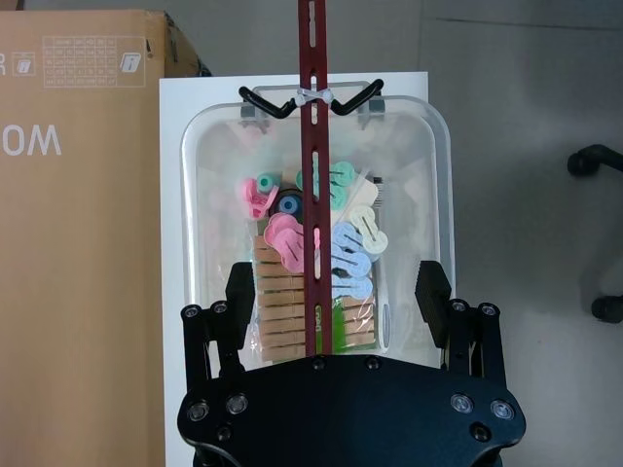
true distance the spot at pixel x=557, y=127 to the spot at pixel x=151, y=35: 94.6 cm
Euclidean the pastel clips at x=342, y=243–the spot at pixel x=126, y=391: 33.2 cm
